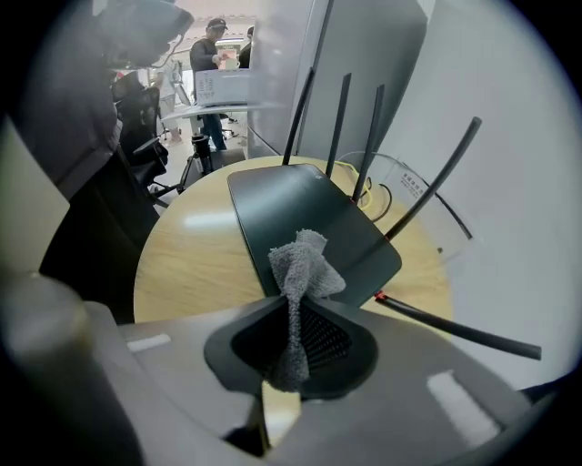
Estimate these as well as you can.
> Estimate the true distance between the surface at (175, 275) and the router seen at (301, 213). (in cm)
It comes to 18.6 cm.
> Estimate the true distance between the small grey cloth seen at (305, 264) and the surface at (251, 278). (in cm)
It comes to 8.3 cm.
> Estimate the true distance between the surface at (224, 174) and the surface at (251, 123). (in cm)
It comes to 56.6 cm.
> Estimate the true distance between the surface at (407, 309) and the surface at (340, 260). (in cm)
It comes to 9.3 cm.
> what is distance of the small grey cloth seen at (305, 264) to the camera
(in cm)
Somewhere near 11.5 cm.
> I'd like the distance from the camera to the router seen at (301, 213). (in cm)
Around 17.8 cm.
